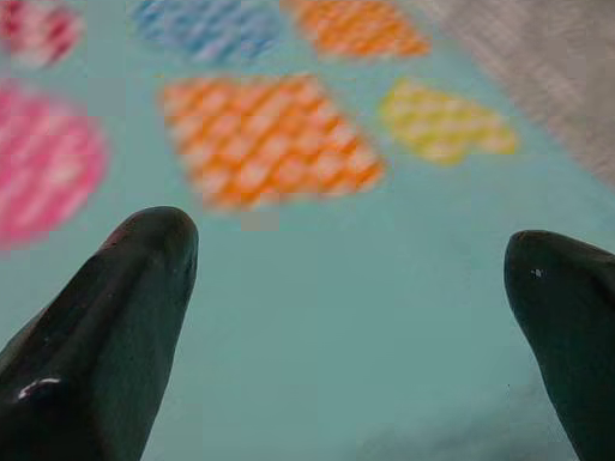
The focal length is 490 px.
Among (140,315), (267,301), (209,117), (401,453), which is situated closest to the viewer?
(140,315)

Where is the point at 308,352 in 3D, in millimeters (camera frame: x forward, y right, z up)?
(241, 1, -60)

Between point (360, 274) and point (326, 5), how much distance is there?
1.240 ft

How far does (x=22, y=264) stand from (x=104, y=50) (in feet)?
0.70

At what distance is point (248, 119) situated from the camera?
36.2 centimetres

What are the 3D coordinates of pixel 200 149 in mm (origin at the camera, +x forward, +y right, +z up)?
(330, -72, 55)

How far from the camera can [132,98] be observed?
0.35 metres

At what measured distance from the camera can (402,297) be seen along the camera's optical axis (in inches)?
10.81

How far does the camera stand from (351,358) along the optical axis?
0.798ft

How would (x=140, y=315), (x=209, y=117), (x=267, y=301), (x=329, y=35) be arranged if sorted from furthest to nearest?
(x=329, y=35), (x=209, y=117), (x=267, y=301), (x=140, y=315)

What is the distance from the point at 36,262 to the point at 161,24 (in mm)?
274

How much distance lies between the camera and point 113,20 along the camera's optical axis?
0.42m

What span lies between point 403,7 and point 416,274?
421 mm

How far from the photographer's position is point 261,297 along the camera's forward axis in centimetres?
25.8

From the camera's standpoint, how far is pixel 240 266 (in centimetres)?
26.9

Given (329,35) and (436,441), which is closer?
(436,441)

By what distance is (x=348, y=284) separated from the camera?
0.27 meters

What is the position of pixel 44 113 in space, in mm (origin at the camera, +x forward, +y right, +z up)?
(322, -172, 77)

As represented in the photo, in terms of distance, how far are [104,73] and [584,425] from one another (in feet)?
1.25

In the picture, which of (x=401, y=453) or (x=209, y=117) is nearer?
(x=401, y=453)

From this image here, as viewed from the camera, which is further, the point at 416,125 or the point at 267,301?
the point at 416,125

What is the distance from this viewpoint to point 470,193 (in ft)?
1.16

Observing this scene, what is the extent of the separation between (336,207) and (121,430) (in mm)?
253
